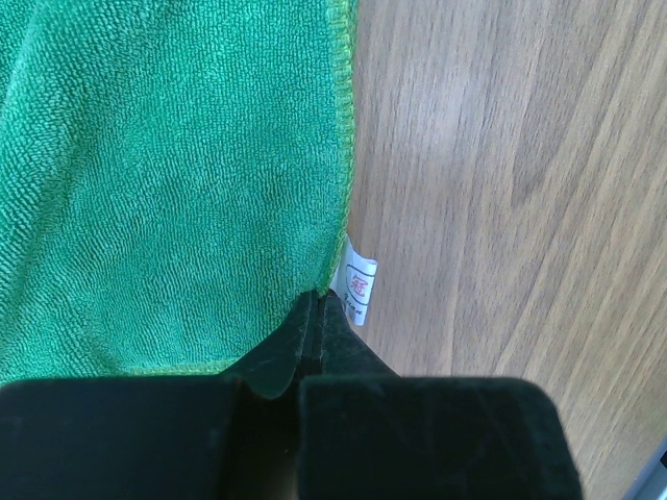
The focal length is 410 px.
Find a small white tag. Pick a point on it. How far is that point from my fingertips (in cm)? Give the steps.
Where the fingertips would meet: pixel (320, 300), depth ≈ 14.9 cm
Small white tag: pixel (352, 280), depth ≈ 14.8 cm
Forward = object depth - fingertip depth = 14.8 - 14.9 = -0.1 cm
Right of the fingertips ≈ 1.2 cm
Down from the fingertips ≈ -0.7 cm
Total distance = sqrt(forward^2 + right^2 + down^2) = sqrt((-0.1)^2 + 1.2^2 + (-0.7)^2) = 1.4 cm
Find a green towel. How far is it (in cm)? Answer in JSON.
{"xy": [177, 134], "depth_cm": 12.2}
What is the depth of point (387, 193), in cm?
13.5
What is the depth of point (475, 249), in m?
0.145
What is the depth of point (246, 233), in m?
0.139
